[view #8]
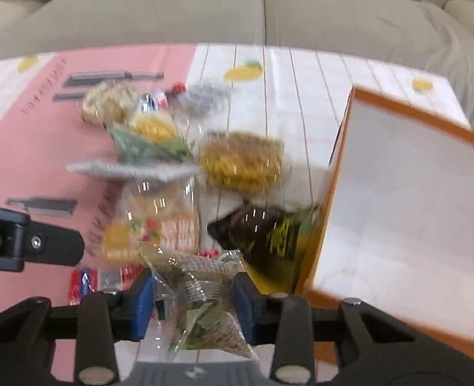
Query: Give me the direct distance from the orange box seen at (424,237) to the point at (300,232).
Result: 168 millimeters
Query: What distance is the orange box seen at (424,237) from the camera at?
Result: 322 millimeters
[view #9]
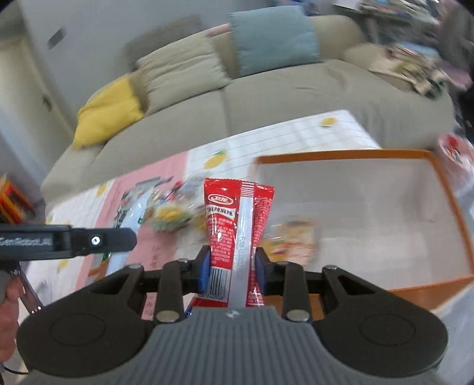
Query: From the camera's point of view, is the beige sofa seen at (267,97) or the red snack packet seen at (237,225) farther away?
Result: The beige sofa
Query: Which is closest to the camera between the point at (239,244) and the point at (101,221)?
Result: The point at (239,244)
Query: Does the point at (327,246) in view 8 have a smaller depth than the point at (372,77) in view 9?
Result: Yes
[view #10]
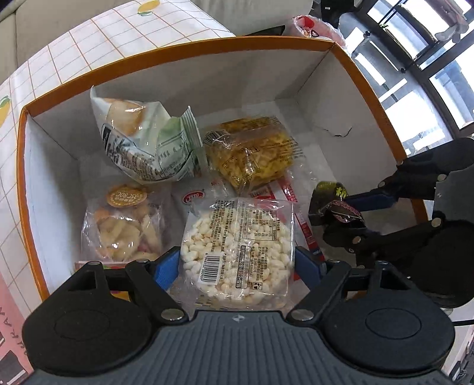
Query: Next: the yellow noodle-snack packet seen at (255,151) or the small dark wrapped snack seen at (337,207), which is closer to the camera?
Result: The small dark wrapped snack
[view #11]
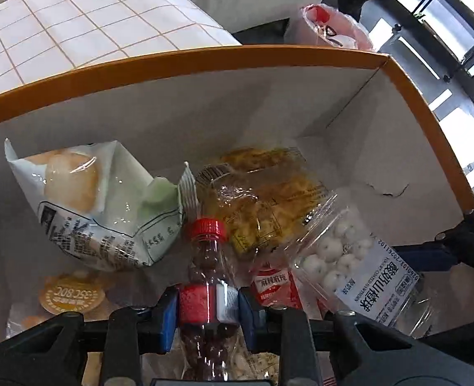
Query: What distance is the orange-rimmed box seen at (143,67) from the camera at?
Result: 138 millimeters
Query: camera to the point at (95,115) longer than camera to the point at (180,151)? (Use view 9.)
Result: Yes
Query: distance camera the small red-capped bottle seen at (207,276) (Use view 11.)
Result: 136 millimeters
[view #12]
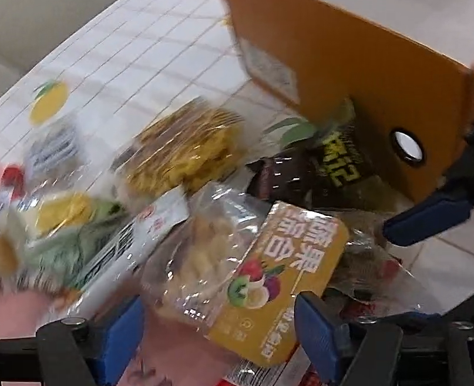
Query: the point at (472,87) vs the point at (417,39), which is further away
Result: The point at (417,39)
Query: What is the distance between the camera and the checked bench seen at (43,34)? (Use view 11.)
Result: 259 millimeters
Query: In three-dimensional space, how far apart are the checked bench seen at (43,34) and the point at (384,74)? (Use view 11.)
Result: 334 millimeters
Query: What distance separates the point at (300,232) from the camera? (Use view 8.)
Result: 262 millimeters
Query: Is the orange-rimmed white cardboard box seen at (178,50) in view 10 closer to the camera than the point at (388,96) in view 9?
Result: Yes
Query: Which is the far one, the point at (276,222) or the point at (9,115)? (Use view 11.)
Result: The point at (276,222)
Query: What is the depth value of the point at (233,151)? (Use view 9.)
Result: 584 millimeters
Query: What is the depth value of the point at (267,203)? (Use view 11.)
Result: 202 millimeters
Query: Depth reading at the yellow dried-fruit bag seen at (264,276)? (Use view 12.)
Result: 178 millimeters
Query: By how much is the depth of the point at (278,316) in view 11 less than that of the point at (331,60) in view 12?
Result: 152 millimeters
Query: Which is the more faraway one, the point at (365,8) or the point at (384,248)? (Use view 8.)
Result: The point at (365,8)
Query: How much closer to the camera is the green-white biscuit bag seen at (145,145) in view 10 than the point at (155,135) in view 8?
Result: 196 millimeters
